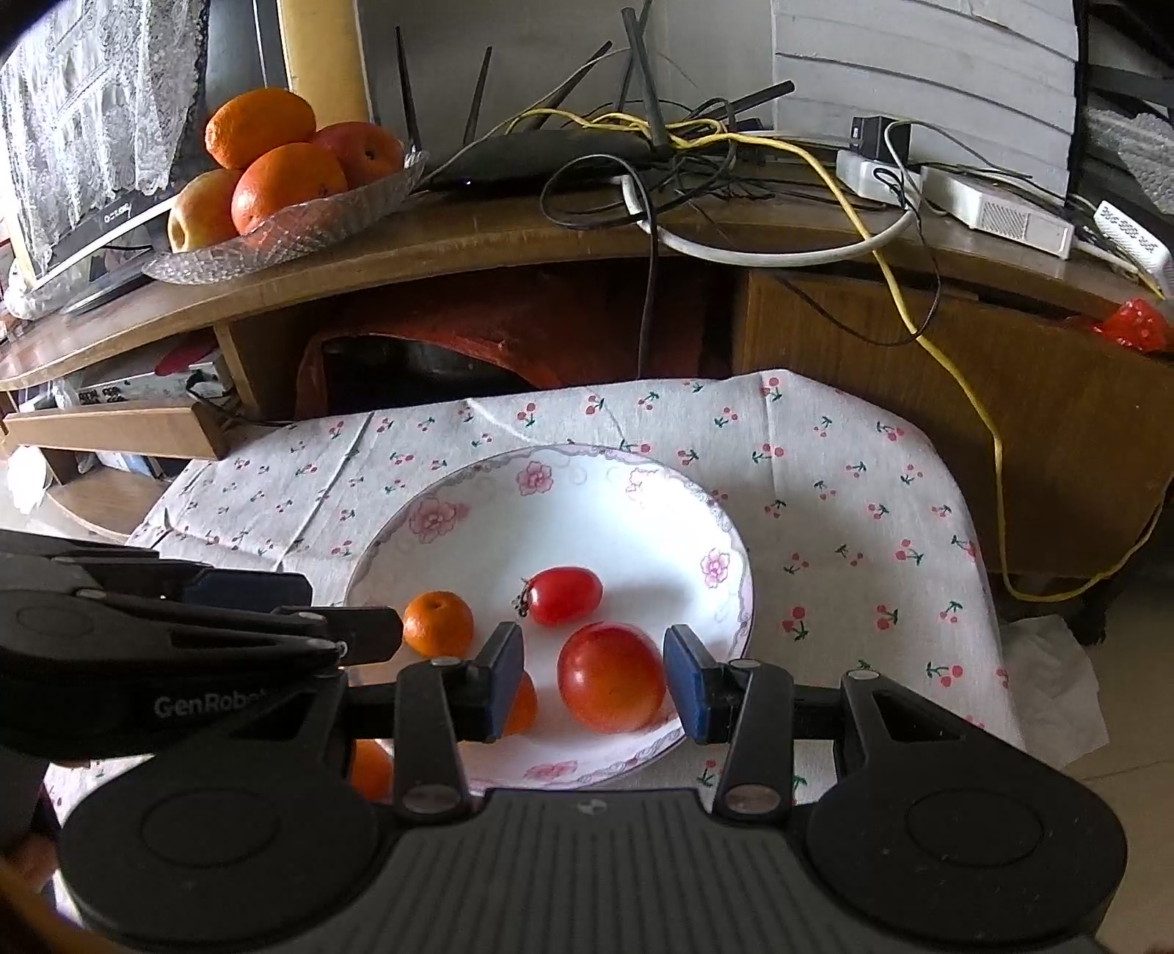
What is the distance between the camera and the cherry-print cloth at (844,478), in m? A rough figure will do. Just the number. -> 0.29
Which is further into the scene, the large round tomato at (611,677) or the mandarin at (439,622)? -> mandarin
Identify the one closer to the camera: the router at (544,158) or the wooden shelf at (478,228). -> wooden shelf
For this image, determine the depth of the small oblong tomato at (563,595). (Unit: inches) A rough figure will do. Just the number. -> 9
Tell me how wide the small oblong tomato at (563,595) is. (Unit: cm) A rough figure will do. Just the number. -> 4
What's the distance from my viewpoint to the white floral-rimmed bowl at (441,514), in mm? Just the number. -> 282
